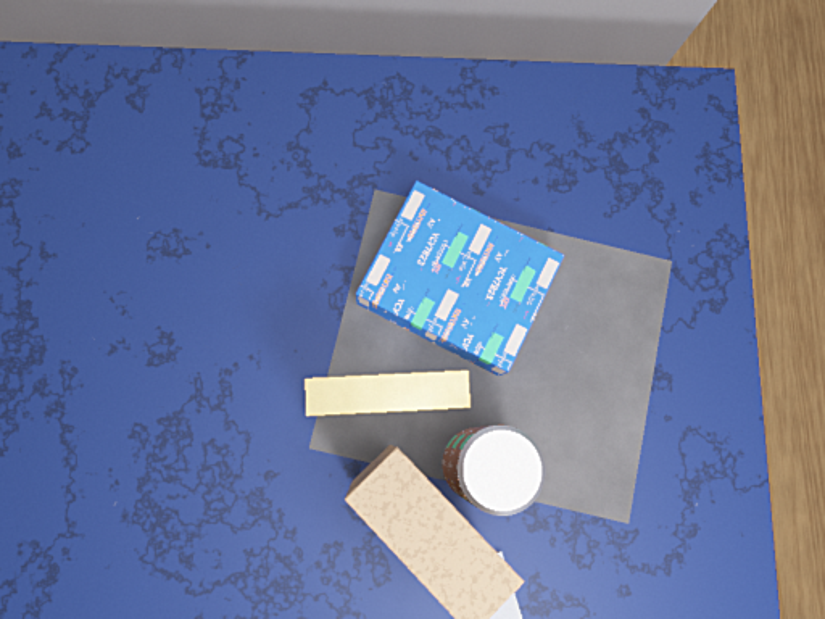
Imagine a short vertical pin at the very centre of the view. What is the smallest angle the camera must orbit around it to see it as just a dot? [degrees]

11

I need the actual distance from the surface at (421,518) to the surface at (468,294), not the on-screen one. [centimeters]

22.7

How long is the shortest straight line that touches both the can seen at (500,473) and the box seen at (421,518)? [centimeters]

1.2

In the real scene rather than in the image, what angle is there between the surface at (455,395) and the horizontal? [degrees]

0

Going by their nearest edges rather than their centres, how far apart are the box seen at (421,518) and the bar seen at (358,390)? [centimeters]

2.9

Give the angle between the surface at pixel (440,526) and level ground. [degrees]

0

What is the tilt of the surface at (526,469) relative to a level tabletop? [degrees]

0

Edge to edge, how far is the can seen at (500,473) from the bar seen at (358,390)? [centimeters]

1.9

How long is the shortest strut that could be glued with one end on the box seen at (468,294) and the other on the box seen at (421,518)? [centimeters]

10.1

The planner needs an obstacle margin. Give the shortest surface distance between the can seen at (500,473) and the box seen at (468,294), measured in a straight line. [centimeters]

4.9

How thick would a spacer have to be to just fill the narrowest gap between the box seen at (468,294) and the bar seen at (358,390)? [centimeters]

1.0

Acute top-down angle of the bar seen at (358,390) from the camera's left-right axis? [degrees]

3

